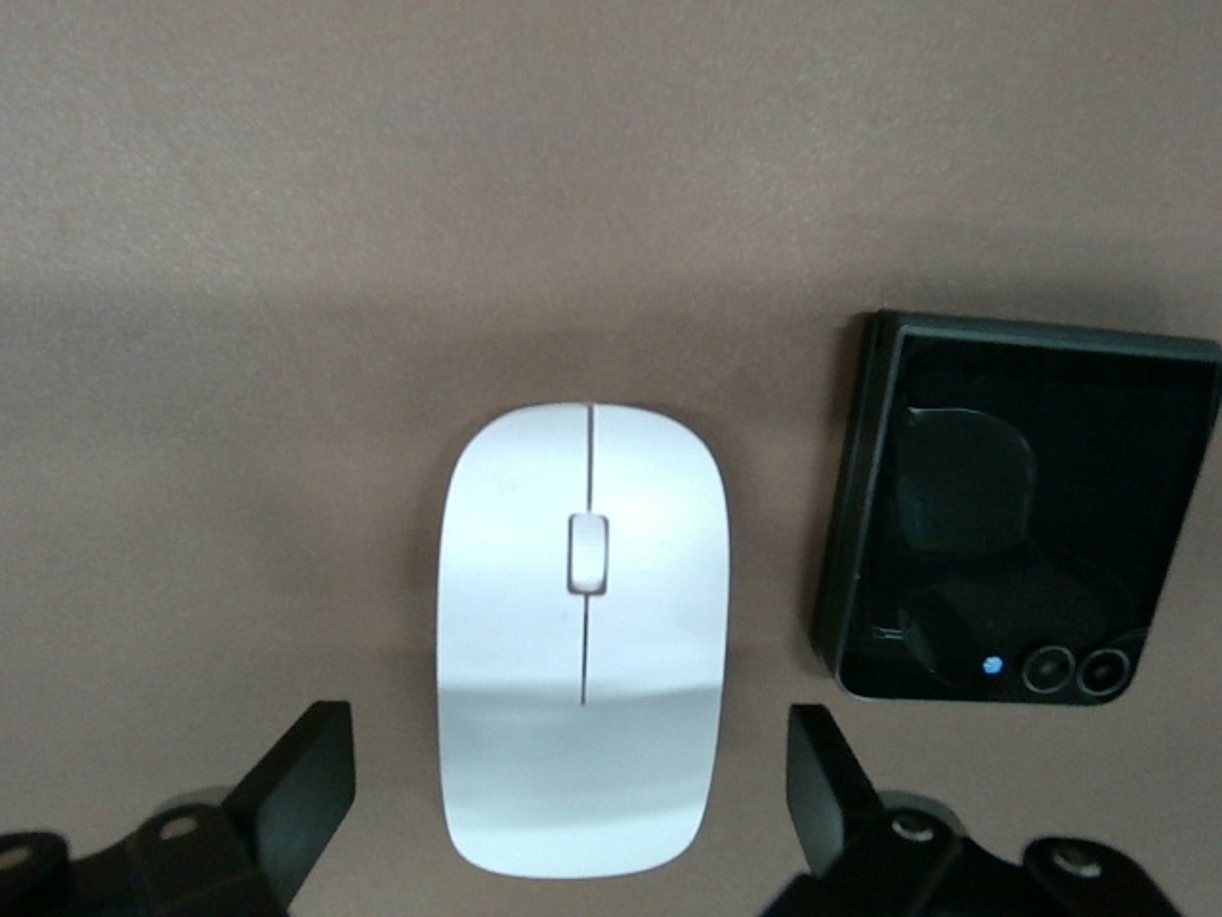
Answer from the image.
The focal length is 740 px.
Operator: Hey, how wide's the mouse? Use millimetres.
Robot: 55
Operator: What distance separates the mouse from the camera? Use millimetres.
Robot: 140
